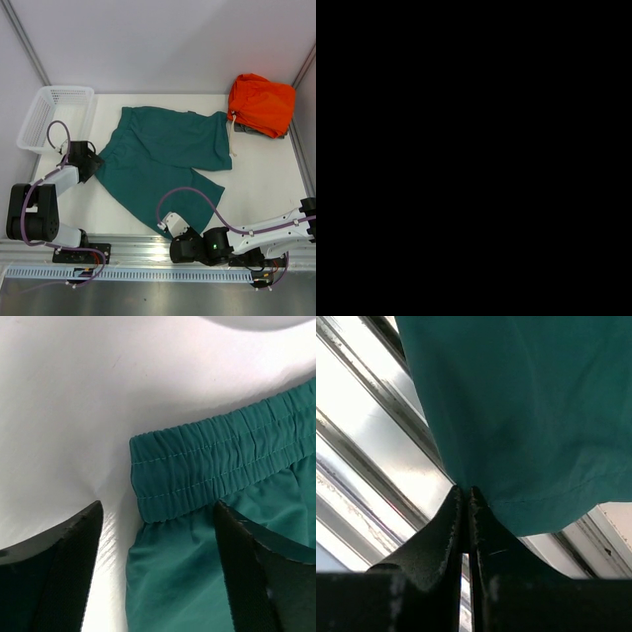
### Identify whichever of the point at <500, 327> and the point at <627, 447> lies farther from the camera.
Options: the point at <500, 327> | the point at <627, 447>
the point at <627, 447>

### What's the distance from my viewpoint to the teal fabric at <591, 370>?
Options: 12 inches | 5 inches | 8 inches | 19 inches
8 inches

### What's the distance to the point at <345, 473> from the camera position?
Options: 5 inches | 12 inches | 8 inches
8 inches

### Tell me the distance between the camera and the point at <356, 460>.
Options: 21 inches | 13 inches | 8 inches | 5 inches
8 inches

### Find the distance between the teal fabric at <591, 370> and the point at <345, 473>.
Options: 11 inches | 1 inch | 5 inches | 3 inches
5 inches

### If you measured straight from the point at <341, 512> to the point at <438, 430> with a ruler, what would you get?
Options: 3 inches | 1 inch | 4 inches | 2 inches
3 inches

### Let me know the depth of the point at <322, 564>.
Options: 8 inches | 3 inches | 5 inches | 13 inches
8 inches

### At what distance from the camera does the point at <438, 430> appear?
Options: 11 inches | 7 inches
7 inches

